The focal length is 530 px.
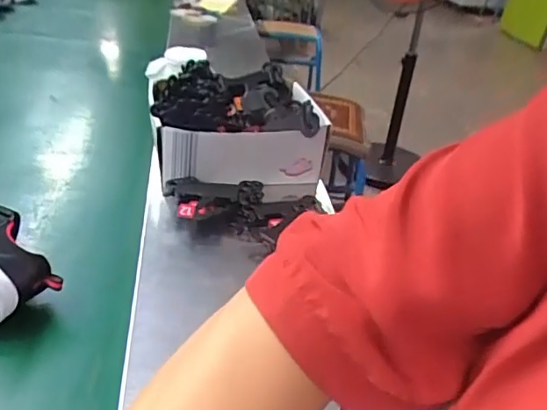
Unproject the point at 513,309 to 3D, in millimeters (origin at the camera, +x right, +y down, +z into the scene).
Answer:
(96, 42, 218)

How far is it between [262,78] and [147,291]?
40.2 centimetres

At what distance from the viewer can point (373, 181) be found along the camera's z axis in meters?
2.624

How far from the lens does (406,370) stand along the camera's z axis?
23.1cm

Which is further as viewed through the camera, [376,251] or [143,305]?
[143,305]

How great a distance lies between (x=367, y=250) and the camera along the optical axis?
23.4cm

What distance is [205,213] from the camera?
0.627 metres

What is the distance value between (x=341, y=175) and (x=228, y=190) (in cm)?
86.4

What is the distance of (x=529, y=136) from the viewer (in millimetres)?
217

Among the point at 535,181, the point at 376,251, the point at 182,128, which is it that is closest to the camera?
the point at 535,181

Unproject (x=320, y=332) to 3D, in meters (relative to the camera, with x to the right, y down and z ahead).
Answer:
(0.021, 0.056, 0.232)

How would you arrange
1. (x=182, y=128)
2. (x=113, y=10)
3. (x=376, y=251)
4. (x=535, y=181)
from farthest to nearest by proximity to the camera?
(x=113, y=10), (x=182, y=128), (x=376, y=251), (x=535, y=181)

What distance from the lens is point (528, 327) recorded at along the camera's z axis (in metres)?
0.209

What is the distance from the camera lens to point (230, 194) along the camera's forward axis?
0.651 meters

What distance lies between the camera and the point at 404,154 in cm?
268.8

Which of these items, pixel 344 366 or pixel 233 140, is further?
pixel 233 140

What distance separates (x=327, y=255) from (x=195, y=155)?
1.604 feet

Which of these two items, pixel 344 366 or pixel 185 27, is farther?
pixel 185 27

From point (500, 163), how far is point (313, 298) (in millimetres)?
95

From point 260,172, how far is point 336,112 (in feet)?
2.958

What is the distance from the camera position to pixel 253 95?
0.700 metres

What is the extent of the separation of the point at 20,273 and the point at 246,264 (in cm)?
24.0

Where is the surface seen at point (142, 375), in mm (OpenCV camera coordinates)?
(-110, 143, 436)
